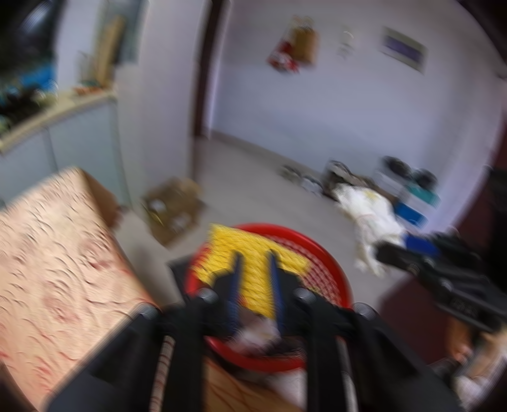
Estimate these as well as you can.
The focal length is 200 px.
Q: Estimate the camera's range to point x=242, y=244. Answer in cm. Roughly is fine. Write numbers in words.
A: Thirteen centimetres.
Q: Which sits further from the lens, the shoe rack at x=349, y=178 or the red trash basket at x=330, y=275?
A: The shoe rack.
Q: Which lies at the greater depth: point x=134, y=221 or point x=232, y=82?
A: Point x=232, y=82.
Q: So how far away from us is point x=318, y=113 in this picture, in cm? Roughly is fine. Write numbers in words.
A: One hundred fifty-four centimetres.
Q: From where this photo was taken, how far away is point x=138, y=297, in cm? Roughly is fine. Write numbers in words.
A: Sixteen centimetres.
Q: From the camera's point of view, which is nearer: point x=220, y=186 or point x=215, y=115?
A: Point x=220, y=186.
